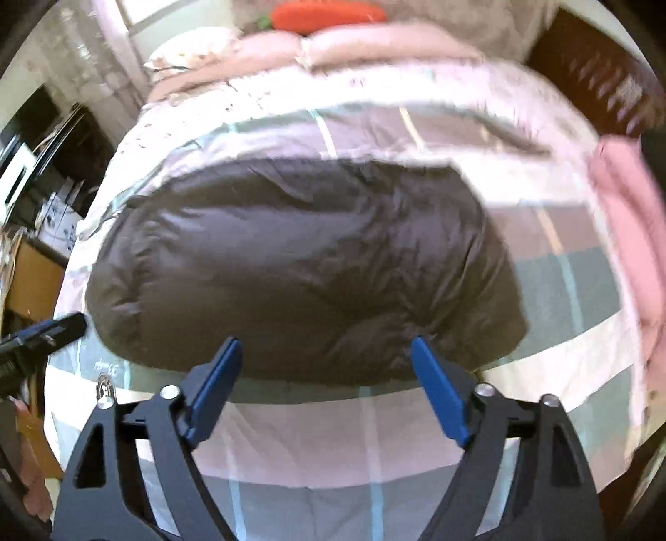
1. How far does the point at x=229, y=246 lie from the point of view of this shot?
23.4 centimetres.
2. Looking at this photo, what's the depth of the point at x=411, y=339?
Estimated at 23.7 centimetres.
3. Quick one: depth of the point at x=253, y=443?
That's 29.1 centimetres.
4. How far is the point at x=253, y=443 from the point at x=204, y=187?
I'd say 34.5 centimetres.
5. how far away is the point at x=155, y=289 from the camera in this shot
The point at x=155, y=289 sits about 24.1 centimetres away.
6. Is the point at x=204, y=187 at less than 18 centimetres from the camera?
No.
